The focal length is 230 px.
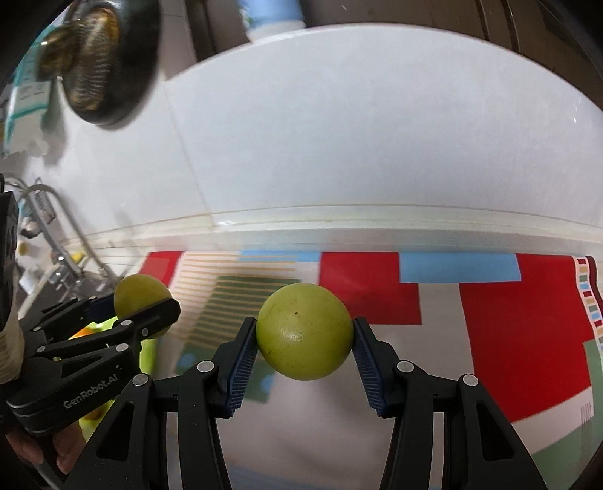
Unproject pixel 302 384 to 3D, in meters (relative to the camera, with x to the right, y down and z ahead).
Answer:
(-0.002, 0.100, 0.167)

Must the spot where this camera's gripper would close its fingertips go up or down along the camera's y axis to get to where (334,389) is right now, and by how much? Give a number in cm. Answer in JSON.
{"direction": "down", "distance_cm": 6.5}

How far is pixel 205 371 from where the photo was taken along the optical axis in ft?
0.23

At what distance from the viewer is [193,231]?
30.0cm

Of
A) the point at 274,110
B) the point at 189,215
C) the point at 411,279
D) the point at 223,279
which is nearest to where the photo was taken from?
the point at 274,110

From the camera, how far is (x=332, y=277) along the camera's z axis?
0.24m

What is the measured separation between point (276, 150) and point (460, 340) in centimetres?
25.0

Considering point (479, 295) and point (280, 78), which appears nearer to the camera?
point (280, 78)

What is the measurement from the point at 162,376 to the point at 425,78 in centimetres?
37.1

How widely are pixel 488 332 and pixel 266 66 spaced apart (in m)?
0.32

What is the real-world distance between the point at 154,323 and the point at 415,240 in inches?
9.76

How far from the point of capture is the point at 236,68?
0.15 m

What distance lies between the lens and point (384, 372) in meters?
0.07

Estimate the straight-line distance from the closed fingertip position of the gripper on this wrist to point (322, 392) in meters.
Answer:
0.07

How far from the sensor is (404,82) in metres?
0.14

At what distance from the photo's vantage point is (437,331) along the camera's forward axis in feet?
0.58

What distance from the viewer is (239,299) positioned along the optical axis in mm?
243

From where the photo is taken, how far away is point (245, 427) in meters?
0.14

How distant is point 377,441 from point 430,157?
24.4 centimetres

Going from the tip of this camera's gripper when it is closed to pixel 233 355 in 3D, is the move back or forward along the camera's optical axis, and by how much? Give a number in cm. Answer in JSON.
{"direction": "back", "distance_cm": 4.6}

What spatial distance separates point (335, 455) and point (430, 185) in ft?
0.82

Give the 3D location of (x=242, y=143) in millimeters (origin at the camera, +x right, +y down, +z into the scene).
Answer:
(-64, -119, 212)

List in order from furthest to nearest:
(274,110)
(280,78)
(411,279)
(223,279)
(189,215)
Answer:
(189,215) > (223,279) > (411,279) > (274,110) > (280,78)

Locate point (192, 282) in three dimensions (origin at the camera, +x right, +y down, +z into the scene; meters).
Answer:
(-0.146, 0.030, 0.276)

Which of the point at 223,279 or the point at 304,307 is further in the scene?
the point at 223,279

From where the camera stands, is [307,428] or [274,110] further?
[274,110]

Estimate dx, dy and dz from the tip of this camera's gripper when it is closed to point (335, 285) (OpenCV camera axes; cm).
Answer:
(3.0, -1.0, 10.2)
